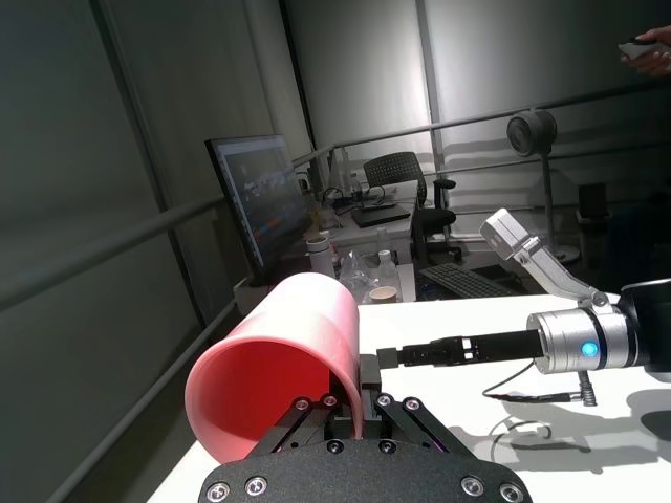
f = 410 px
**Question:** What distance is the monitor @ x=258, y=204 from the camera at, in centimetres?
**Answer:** 117.6

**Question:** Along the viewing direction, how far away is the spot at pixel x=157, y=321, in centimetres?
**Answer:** 126.3

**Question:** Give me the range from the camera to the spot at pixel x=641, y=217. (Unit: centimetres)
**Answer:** 163.1

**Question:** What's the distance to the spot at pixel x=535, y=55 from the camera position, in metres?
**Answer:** 2.716

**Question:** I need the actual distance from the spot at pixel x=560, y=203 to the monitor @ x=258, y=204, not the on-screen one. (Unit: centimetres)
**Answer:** 262.0

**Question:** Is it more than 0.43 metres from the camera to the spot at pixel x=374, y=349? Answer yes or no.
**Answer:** Yes.

